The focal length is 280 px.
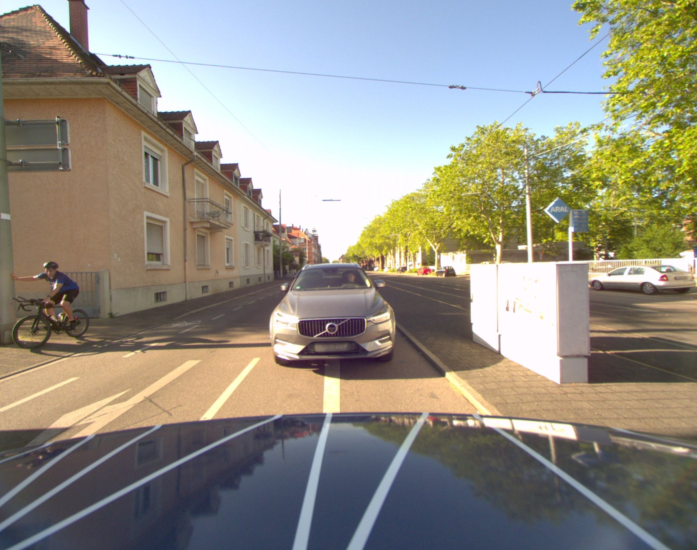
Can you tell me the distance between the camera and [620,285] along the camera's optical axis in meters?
16.2

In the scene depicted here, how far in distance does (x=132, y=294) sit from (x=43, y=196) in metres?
4.03

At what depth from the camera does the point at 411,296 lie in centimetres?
1435

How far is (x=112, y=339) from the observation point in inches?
272

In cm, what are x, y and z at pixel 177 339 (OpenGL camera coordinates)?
(-435, -164, -692)

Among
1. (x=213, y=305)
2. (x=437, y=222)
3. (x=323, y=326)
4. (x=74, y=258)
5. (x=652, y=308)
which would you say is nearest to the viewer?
(x=323, y=326)

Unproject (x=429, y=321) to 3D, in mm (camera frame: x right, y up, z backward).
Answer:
(2195, -1276, -8049)

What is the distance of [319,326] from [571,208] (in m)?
32.6

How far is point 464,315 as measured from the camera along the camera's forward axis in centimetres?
895

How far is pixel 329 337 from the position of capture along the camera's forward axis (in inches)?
147

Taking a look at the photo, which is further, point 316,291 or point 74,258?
point 74,258

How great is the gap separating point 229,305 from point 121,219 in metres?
5.67

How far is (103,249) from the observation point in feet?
28.6

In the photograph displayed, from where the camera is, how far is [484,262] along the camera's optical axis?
39774 mm

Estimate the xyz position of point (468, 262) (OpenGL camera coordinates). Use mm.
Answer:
(17420, 1868, -43334)

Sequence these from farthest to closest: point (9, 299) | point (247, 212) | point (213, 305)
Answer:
point (247, 212), point (213, 305), point (9, 299)

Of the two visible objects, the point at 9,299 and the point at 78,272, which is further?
the point at 78,272

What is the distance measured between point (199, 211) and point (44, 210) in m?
7.34

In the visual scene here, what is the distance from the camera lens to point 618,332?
6.54 metres

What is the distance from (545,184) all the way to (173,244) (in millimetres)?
29957

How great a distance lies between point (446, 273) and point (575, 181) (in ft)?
57.9

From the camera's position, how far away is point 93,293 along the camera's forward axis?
28.2 feet

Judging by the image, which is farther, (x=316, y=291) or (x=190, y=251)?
(x=190, y=251)
